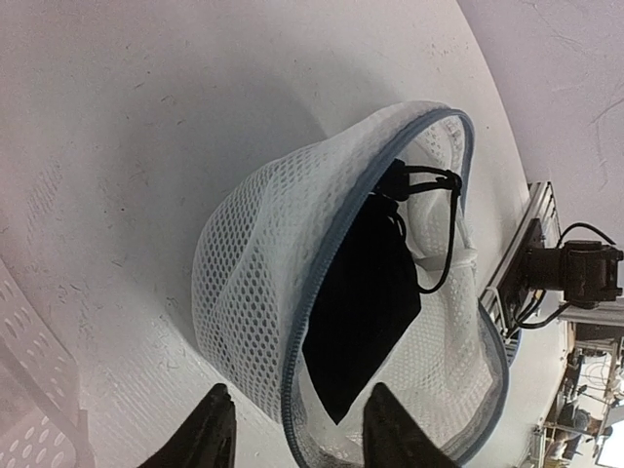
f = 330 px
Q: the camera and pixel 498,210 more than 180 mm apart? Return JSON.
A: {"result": true}
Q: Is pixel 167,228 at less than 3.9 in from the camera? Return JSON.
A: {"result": false}
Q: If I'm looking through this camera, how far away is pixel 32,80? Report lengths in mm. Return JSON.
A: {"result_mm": 132}
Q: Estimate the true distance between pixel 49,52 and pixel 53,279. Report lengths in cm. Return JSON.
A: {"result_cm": 13.2}
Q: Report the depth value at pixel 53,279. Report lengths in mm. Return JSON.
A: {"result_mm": 141}
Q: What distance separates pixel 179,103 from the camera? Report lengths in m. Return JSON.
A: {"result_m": 0.183}
